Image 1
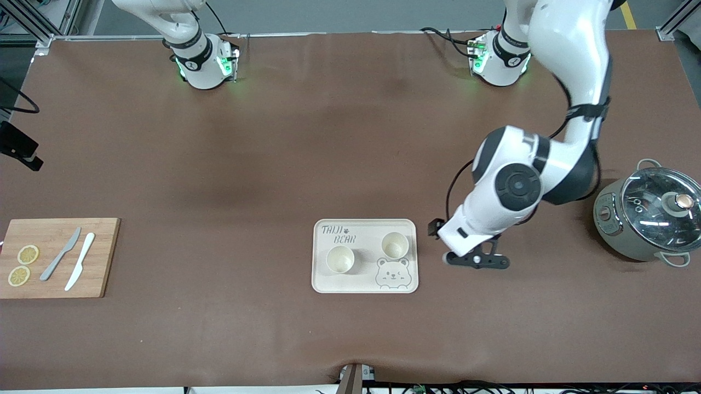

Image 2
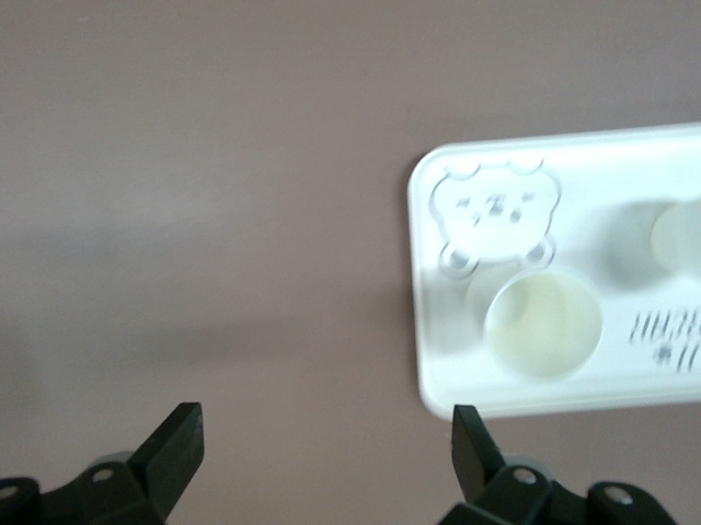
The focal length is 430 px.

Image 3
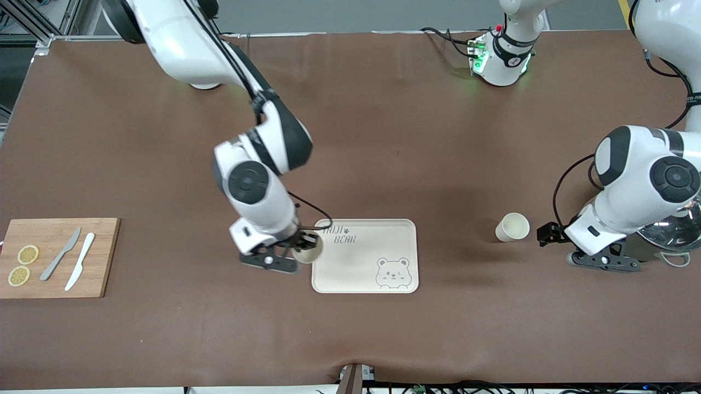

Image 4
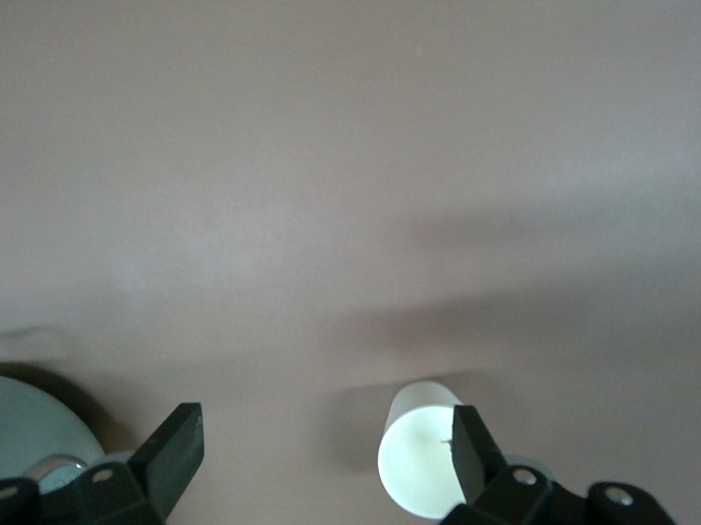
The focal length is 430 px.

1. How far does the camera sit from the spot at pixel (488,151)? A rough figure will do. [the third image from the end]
about 33 centimetres
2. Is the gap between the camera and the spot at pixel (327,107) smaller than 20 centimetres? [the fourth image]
nope
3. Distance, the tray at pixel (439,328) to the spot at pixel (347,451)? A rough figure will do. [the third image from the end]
about 14 centimetres
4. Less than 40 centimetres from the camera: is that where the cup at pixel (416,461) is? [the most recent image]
yep
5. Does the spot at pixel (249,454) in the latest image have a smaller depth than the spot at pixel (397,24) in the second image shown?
nope
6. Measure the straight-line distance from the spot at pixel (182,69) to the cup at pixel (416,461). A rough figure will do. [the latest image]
about 35 centimetres
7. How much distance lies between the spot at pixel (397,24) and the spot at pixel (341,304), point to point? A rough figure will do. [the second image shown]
about 22 centimetres
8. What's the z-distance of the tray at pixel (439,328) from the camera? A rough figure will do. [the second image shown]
about 35 centimetres
